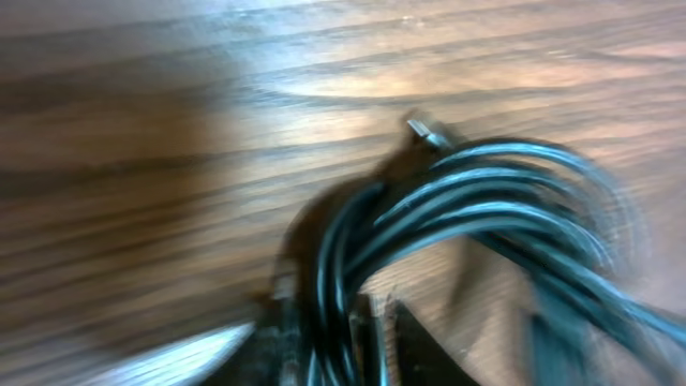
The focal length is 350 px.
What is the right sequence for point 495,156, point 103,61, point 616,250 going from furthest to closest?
1. point 616,250
2. point 495,156
3. point 103,61

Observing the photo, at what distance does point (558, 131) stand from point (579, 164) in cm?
2.4

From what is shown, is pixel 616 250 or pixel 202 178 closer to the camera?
pixel 202 178

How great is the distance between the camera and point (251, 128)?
0.083 m

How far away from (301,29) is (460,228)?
75mm

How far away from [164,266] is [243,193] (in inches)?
1.00

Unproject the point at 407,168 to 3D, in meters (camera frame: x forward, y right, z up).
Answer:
(0.108, 0.020, 0.008)

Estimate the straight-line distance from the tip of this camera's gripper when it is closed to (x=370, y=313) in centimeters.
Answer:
2.2

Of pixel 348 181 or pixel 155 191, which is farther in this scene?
pixel 348 181

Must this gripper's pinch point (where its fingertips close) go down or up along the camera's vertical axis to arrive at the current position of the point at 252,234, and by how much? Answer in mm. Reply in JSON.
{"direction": "up", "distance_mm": 23}

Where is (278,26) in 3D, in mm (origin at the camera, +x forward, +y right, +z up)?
(80, -15, 38)

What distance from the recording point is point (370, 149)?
0.100m

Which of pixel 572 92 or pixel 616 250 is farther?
pixel 616 250

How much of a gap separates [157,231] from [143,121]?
25mm

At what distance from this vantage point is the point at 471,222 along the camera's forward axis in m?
0.112

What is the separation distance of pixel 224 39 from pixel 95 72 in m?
0.026

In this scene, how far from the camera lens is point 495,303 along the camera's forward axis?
151mm

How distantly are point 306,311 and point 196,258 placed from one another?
3.5 cm

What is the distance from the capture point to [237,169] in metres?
0.085

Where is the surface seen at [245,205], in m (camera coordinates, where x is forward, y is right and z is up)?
(0.088, -0.025, -0.003)

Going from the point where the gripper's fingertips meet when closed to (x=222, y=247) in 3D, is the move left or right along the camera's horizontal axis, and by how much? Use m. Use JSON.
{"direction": "left", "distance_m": 0.030}

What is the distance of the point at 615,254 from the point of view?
0.191 meters

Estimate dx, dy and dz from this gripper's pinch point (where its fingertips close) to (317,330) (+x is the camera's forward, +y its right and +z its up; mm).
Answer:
(3, -6, -5)

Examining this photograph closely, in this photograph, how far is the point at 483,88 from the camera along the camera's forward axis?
113 mm

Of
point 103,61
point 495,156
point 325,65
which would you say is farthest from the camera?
point 495,156

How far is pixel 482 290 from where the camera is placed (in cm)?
14.4

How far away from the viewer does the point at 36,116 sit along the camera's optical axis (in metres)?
0.065
